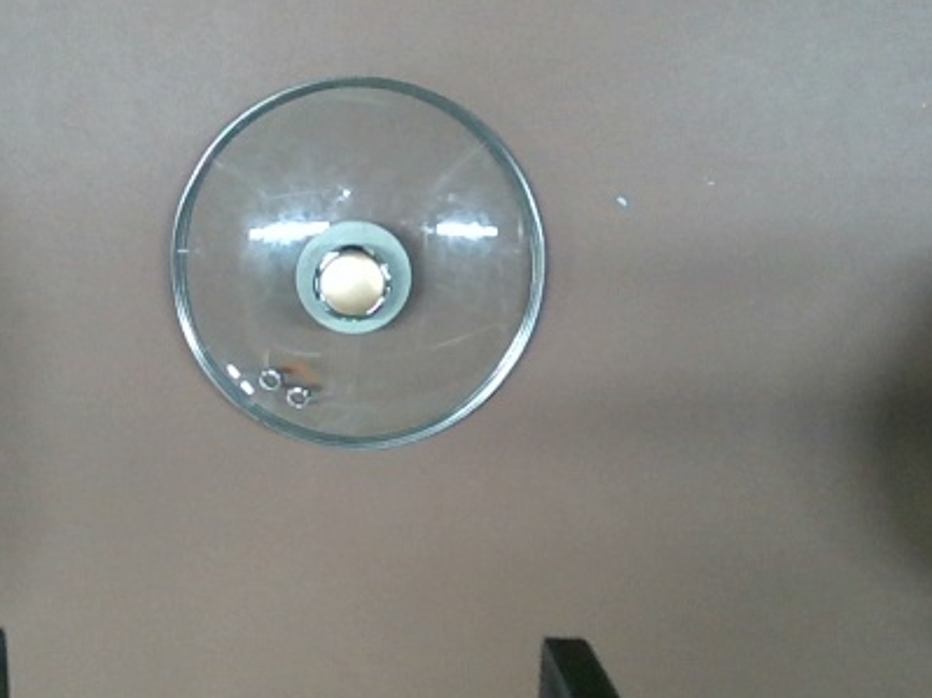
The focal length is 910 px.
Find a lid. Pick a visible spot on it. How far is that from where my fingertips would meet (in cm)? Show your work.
Where the fingertips would meet: pixel (275, 686), depth: about 16.4 cm
Lid: pixel (358, 229), depth: about 55.1 cm
Forward = object depth - fingertip depth = 55.1 - 16.4 = 38.7 cm
Right of the fingertips: about 2.6 cm
Down from the fingertips: about -13.1 cm
Straight-line distance = sqrt(forward^2 + right^2 + down^2) = sqrt(38.7^2 + 2.6^2 + (-13.1)^2) = 40.9 cm
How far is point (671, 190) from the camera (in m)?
0.57
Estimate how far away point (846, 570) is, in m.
0.61
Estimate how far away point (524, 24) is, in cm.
55.6
